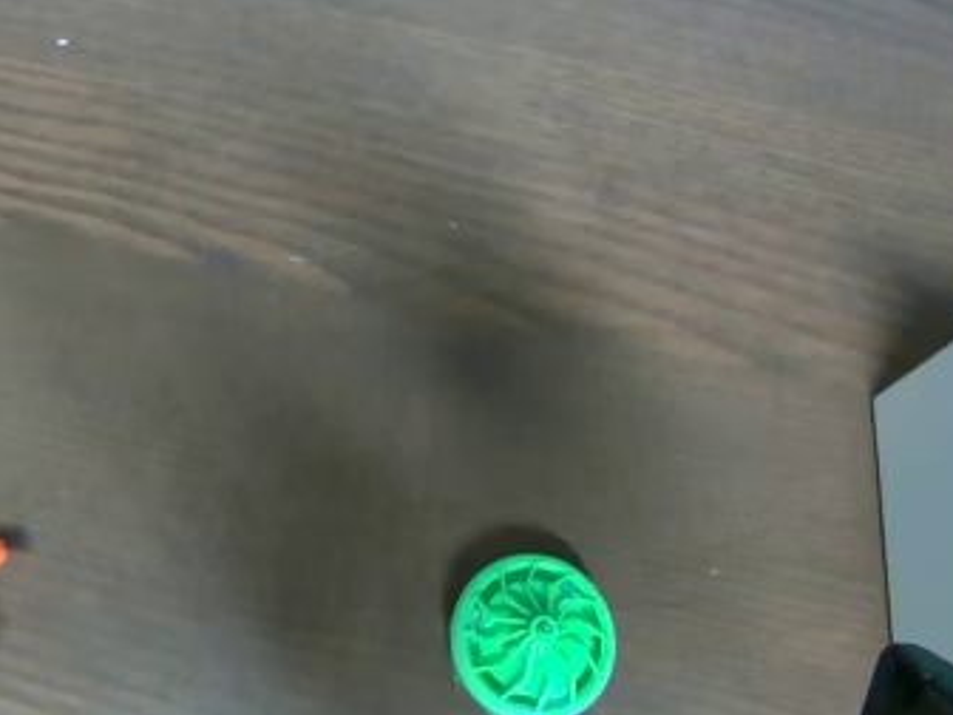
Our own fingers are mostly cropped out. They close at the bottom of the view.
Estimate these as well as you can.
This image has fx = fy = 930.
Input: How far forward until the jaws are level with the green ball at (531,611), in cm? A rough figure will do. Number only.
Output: 16
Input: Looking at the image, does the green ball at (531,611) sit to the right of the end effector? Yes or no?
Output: Yes.
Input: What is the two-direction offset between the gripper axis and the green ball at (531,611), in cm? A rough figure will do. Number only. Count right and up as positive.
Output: [4, -12]
